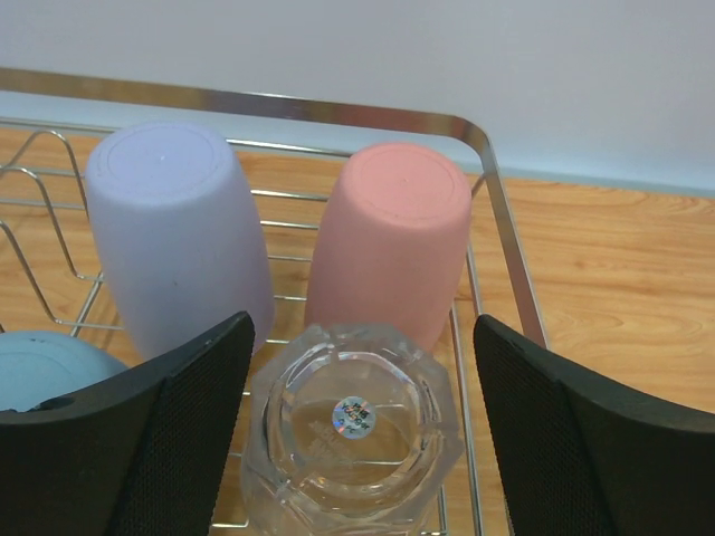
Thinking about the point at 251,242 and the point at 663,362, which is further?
the point at 663,362

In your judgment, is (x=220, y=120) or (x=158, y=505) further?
(x=220, y=120)

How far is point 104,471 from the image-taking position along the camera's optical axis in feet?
0.21

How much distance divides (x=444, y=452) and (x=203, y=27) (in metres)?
0.34

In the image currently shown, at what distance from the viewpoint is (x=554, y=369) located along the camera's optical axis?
0.10 m

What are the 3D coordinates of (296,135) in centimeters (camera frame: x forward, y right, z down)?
(39.5, -6.2, -12.3)

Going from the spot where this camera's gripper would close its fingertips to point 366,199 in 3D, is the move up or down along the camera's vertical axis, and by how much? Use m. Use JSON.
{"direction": "up", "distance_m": 0.047}

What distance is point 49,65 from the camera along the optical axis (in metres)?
0.35

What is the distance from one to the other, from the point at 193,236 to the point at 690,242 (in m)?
0.40

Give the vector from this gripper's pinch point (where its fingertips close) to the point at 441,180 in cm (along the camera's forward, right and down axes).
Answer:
(2.1, 3.1, -5.6)

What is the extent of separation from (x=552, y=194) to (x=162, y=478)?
14.92 inches

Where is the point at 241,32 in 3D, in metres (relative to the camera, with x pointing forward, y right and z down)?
(0.331, -0.095, -0.183)

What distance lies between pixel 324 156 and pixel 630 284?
0.27 meters

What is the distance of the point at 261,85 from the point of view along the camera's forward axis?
36.4cm

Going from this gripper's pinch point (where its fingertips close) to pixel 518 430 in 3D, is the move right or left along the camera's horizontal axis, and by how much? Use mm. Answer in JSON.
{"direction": "right", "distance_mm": 41}

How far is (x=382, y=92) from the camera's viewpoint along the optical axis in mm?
366

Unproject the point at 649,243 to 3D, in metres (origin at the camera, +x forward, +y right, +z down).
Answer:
(0.358, 0.236, -0.023)

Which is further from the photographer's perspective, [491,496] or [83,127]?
[83,127]

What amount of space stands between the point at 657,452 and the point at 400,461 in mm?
76

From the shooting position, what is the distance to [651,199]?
396 millimetres

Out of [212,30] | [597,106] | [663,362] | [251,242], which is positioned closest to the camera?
[251,242]

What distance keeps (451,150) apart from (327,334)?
306 millimetres

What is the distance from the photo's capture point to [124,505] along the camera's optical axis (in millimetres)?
72

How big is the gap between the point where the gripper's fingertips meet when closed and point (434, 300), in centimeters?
5.1

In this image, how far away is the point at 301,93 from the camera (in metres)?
0.37

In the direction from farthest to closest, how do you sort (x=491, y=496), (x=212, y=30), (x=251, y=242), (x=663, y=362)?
(x=212, y=30), (x=663, y=362), (x=491, y=496), (x=251, y=242)

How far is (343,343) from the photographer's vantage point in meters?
0.14
